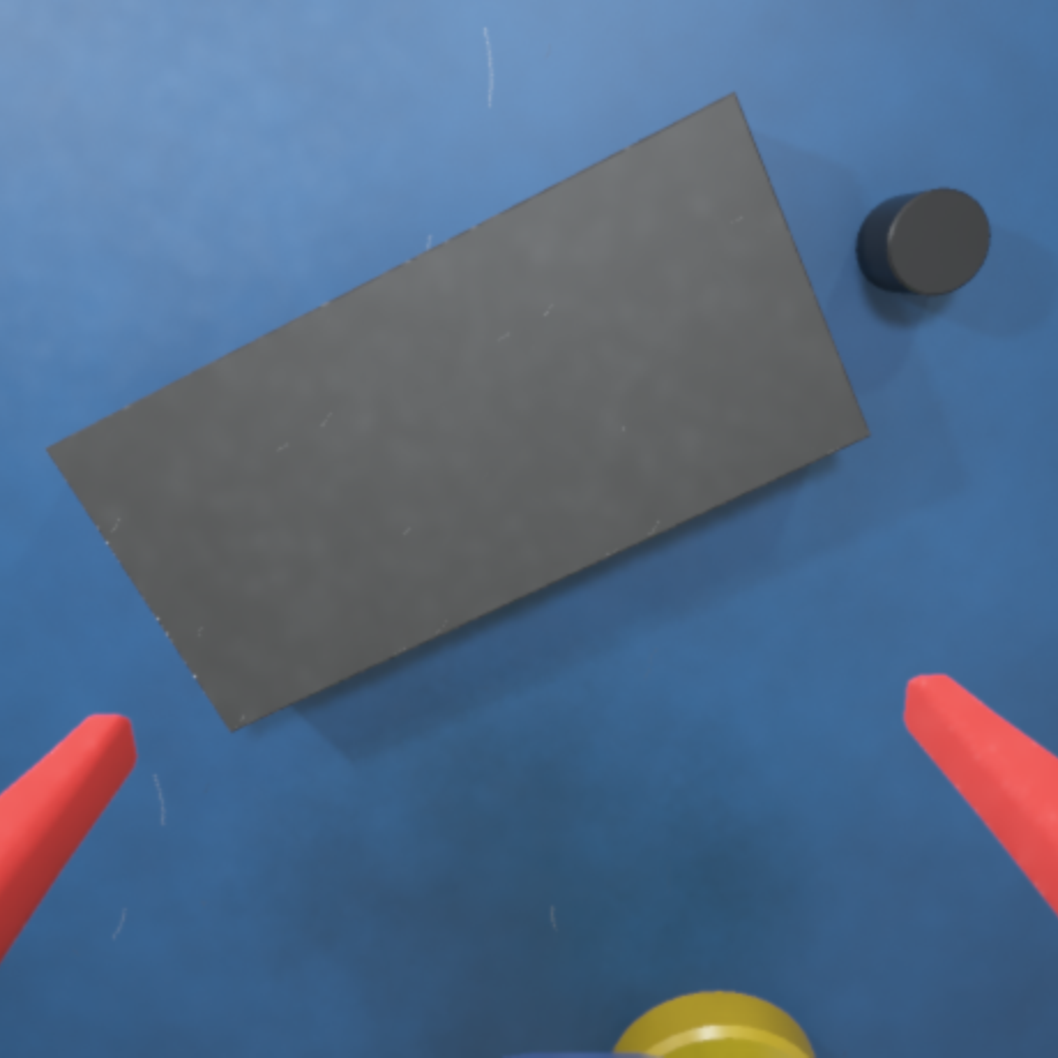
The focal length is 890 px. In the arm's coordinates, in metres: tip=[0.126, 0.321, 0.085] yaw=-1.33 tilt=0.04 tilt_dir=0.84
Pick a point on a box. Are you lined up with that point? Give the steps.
Box: at (473, 422)
Where the gripper would land: (526, 453)
Offset right in the picture: about -0.015 m
Offset up in the picture: about 0.010 m
Picture right, in the arm's axes = (cos(yaw), sin(yaw)) = (cos(-1.33), sin(-1.33)) = (0.238, -0.971)
Picture up, in the arm's axes = (-sin(yaw), cos(yaw)) = (0.971, 0.238)
Move = offset right * picture right + offset up * picture up = -0.015 * (0.238, -0.971) + 0.010 * (0.971, 0.238) = (0.006, 0.017) m
Target = tip + move = (0.126, 0.321) + (0.006, 0.017) = (0.132, 0.338) m
Distance to move = sqrt(0.006^2 + 0.017^2) = 0.018 m
Lined up (within 0.02 m)? 0.018 < 0.02, so yes
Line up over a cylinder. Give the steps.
Cylinder: at (923, 243)
Where the gripper would land: (526, 453)
Offset right in the picture: about 0.121 m
Offset up in the picture: about 0.057 m
Picture right, in the arm's axes = (cos(yaw), sin(yaw)) = (cos(-1.33), sin(-1.33)) = (0.238, -0.971)
Picture up, in the arm's axes = (-sin(yaw), cos(yaw)) = (0.971, 0.238)
Move = offset right * picture right + offset up * picture up = 0.121 * (0.238, -0.971) + 0.057 * (0.971, 0.238) = (0.084, -0.104) m
Target = tip + move = (0.126, 0.321) + (0.084, -0.104) = (0.210, 0.217) m
Distance to move = sqrt(0.084^2 + (-0.104)^2) = 0.134 m
Lined up before the move (within 0.02 m)? 0.134 >= 0.02, so no
